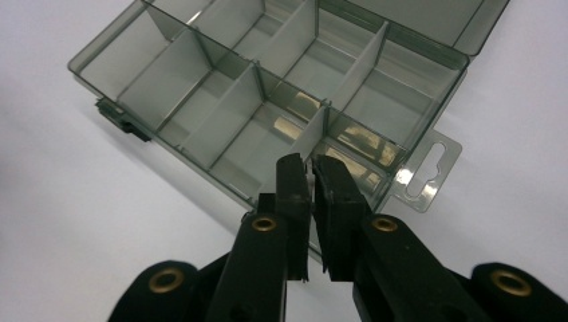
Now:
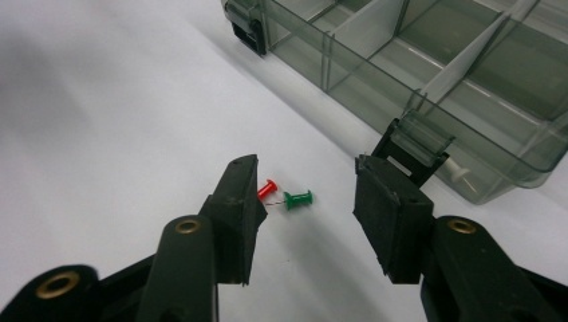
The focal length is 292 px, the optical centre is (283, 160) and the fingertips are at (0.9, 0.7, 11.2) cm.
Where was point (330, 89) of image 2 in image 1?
[210, 167]
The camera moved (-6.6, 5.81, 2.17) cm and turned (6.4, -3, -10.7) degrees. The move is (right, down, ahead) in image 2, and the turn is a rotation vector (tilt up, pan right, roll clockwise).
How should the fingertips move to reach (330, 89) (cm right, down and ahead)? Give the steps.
In image 1: (210, 167)
Lens distortion: small
With the camera's turn undone = (210, 167) rotated by (-6.4, 3, 10.7) degrees = (223, 187)
Shift in x = 223 - 330 = -107 px
Pixels from centre = 223 - 283 = -60 px
Depth = (focal length * move right - pixels from centre * move ahead) / shift = (292 * (-6.6) - (-60) * 2.17) / (-107) = (-1927.2 - (-130.2)) / (-107) = -1797 / (-107) = 16.8 cm
Right of the camera = (x - centre x) * depth / focal length = (330 - 283) * 16.8 / 292 = 2.7 cm
Down from the camera = (y - centre y) * depth / focal length = (89 - 160) * 16.8 / 292 = -4.1 cm
From the fingertips = (right, down, depth) - fingertips = (2.7, -4.1, 16.8) - (0.9, 0.7, 11.2) = (1.8, -4.8, 5.6) cm
Is that point where the fingertips would close? no
